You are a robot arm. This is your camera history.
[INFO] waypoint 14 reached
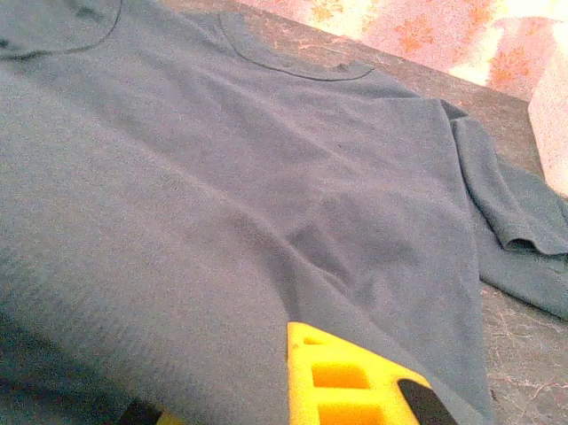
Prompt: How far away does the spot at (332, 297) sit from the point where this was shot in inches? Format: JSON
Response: {"value_in": 8}

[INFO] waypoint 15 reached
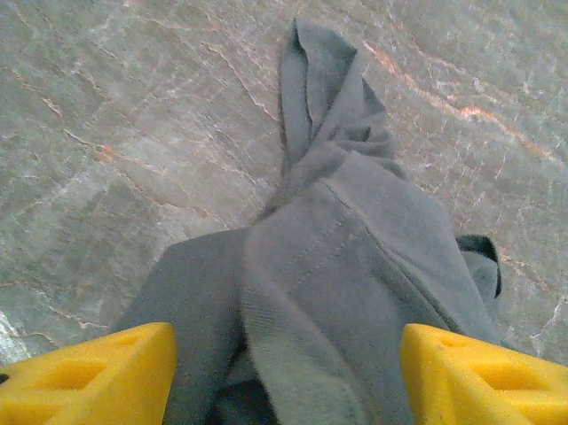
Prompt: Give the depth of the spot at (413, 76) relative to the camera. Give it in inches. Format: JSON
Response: {"value_in": 11}

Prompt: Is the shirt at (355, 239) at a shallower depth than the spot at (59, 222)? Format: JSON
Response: {"value": true}

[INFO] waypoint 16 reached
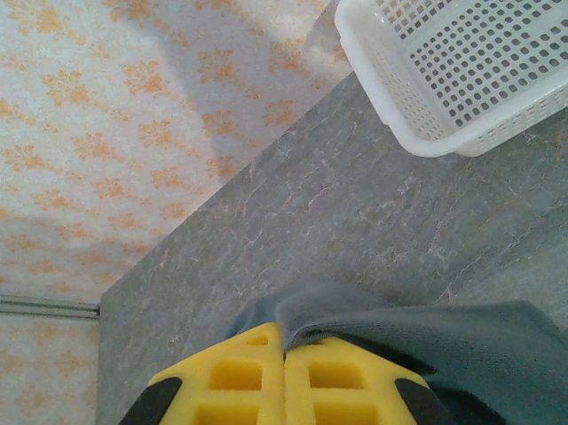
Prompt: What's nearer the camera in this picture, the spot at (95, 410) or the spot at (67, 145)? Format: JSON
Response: {"value": "spot at (67, 145)"}

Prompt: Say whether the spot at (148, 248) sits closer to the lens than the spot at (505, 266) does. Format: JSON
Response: {"value": false}

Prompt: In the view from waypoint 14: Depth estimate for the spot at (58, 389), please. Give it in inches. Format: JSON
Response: {"value_in": 6}

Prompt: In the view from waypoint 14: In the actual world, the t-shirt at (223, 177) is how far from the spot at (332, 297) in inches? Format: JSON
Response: {"value_in": 5}

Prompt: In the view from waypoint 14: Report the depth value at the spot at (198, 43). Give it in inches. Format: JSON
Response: {"value_in": 17}

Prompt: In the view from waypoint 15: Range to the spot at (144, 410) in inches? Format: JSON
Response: {"value_in": 3}

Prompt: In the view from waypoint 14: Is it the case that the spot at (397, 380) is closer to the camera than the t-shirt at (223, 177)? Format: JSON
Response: {"value": true}

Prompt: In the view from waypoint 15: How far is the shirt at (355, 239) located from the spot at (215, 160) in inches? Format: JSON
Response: {"value_in": 5}

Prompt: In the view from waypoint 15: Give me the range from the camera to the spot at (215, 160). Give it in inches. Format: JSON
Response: {"value_in": 9}

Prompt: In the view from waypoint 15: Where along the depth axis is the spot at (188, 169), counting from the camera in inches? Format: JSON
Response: {"value_in": 8}

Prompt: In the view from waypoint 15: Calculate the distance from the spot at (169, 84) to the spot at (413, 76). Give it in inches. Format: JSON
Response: {"value_in": 7}

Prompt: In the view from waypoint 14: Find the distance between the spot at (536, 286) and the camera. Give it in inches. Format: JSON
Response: {"value_in": 11}

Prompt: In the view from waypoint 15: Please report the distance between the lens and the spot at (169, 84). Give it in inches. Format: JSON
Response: {"value_in": 9}

